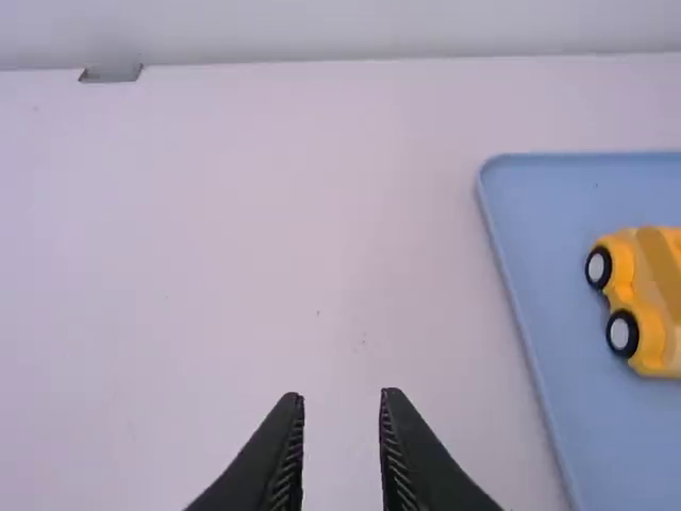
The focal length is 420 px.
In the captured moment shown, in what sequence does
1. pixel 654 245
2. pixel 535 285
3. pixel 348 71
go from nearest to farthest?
pixel 654 245
pixel 535 285
pixel 348 71

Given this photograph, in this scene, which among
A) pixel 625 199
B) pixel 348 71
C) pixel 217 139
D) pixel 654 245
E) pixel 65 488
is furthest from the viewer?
pixel 348 71

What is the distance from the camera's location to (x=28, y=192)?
35.0 cm

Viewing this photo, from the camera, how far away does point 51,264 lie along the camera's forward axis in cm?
30.3

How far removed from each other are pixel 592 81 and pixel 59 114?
0.556 meters

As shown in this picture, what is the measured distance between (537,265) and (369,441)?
169 millimetres

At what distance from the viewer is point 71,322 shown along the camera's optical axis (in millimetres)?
275

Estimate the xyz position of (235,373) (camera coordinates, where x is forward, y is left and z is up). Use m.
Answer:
(0.253, 0.065, -0.068)

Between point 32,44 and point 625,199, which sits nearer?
point 625,199

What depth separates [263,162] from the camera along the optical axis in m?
0.369

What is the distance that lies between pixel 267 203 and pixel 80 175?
6.80 inches

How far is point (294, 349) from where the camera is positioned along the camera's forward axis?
0.262 m

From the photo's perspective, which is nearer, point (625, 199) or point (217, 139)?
point (625, 199)

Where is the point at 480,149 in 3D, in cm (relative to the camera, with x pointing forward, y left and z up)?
(37.7, -12.5, 10.0)

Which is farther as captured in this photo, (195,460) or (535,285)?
(535,285)

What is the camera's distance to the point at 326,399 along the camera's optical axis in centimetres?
24.3

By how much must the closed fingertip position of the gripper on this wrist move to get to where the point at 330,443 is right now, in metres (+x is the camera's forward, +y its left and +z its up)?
(0.134, 0.007, -0.066)

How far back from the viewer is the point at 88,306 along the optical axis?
282 mm

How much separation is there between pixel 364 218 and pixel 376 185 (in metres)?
0.039

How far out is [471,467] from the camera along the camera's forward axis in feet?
0.722

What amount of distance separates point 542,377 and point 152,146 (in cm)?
36.9

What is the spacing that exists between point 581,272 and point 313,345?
19.4 cm

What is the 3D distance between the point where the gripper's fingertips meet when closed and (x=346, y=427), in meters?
0.151

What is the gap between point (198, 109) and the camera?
0.420m

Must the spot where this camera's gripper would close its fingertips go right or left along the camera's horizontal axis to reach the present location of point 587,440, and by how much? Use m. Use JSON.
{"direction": "right", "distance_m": 0.133}

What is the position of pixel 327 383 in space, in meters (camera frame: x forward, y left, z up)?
(0.249, 0.009, -0.073)

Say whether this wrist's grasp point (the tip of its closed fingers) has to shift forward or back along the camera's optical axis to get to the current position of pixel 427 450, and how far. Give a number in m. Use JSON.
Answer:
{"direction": "back", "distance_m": 0.030}
